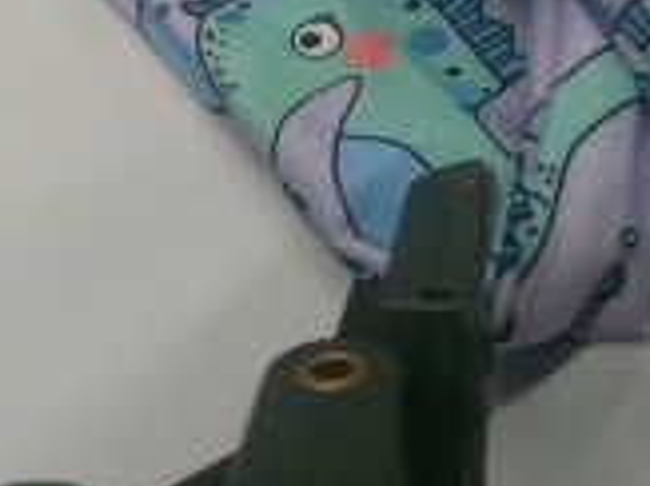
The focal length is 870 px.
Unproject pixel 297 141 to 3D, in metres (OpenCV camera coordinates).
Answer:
(-0.004, -0.016, 0.134)

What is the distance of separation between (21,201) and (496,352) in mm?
80

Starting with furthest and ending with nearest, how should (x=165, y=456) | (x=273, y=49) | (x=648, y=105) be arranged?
(x=273, y=49) > (x=165, y=456) > (x=648, y=105)

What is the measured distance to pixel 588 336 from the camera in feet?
0.346

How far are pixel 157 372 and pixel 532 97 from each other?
2.52 inches

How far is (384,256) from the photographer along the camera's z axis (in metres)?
0.115

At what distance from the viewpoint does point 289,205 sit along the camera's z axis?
0.446 ft

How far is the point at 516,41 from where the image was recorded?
0.134 meters

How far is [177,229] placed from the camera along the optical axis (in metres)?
0.138

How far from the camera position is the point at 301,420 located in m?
0.066

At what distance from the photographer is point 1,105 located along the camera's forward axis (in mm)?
158

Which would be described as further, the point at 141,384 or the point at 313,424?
the point at 141,384

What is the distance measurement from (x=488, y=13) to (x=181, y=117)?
0.175 feet

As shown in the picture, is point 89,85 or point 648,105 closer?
point 648,105

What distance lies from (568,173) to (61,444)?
0.253 ft

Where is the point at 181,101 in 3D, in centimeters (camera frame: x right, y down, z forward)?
(-2.3, -2.4, 15.0)

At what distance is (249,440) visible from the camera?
0.065 metres

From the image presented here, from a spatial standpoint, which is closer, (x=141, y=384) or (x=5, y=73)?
(x=141, y=384)

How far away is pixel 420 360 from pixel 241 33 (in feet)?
0.292

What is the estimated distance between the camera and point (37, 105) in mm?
157

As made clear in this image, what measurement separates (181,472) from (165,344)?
0.061 ft

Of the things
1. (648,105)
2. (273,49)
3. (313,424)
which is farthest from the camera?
(273,49)

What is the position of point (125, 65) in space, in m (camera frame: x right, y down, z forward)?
(-0.034, -0.031, 0.157)
